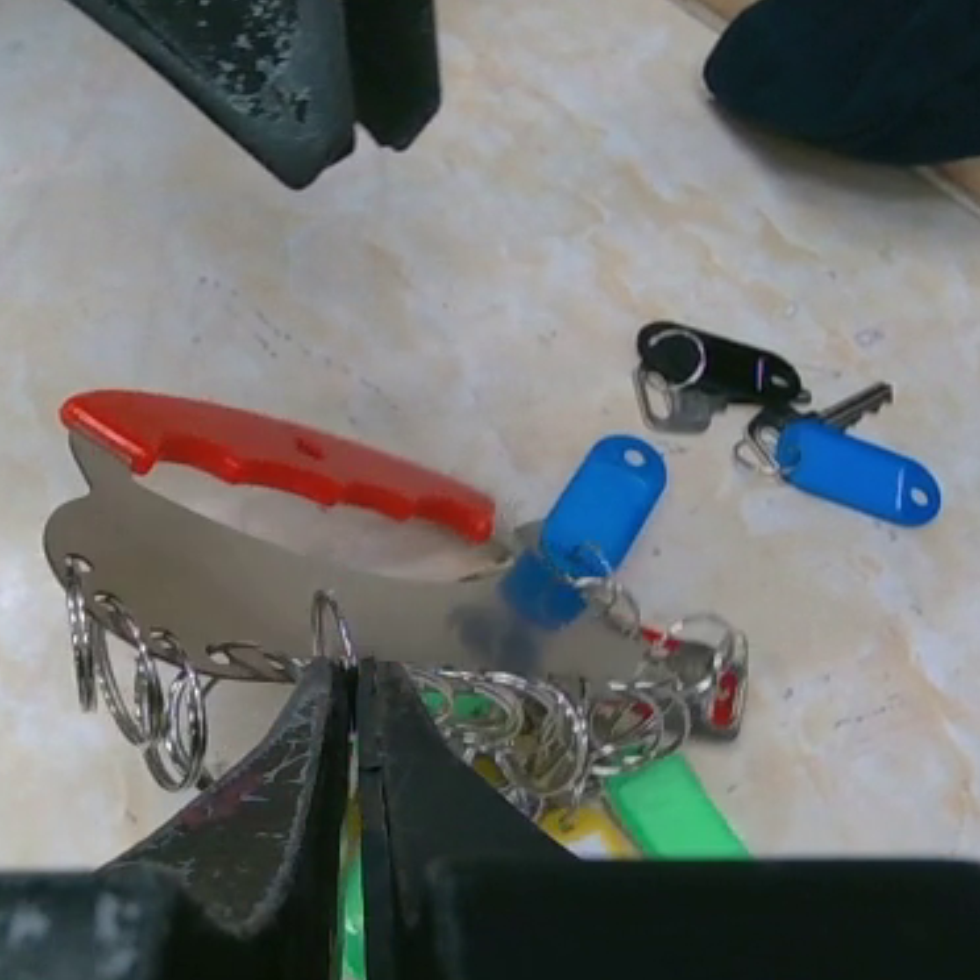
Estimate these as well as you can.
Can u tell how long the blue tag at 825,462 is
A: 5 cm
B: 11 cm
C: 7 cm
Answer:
A
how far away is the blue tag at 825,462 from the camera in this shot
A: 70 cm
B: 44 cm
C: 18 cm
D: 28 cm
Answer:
D
